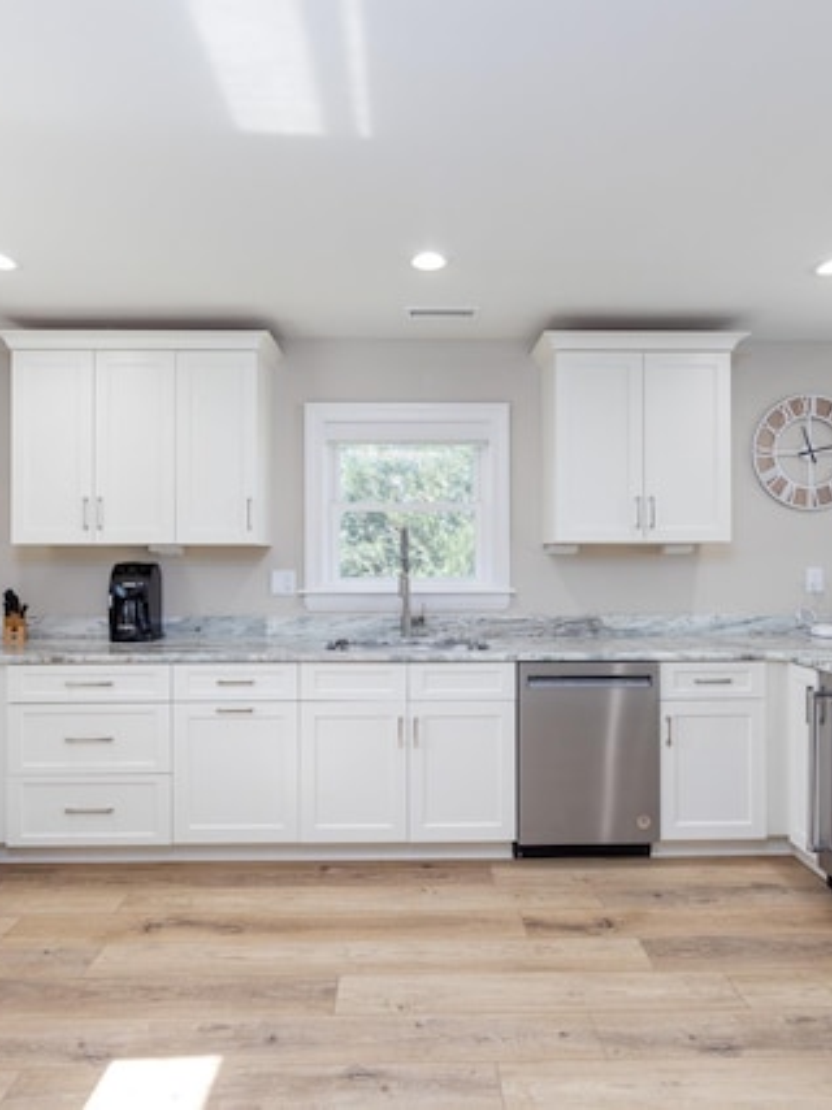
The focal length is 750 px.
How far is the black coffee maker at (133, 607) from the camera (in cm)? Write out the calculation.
Edge pixels: (136, 560), (136, 643)
Real size ~ 36.1 cm
Apparent size = 643 - 560 = 83 px
Depth = focal length * real size / apparent size = 750 * 36.1 / 83 = 326.2 cm
